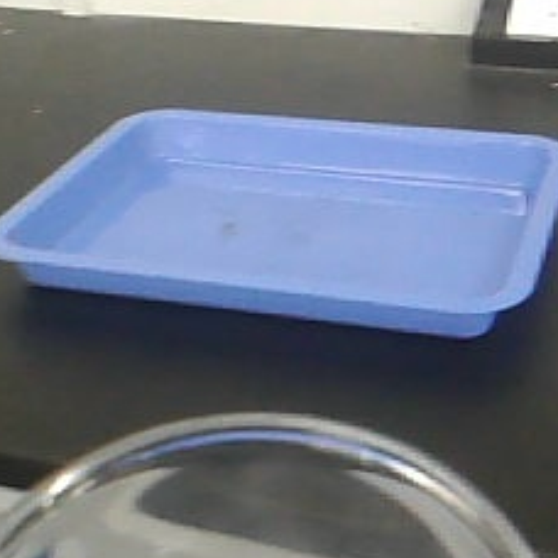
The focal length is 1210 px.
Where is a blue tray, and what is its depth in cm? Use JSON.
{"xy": [405, 228], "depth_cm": 78.0}
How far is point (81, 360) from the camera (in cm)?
65.3
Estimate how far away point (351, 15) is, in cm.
117.2
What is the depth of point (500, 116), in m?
0.952
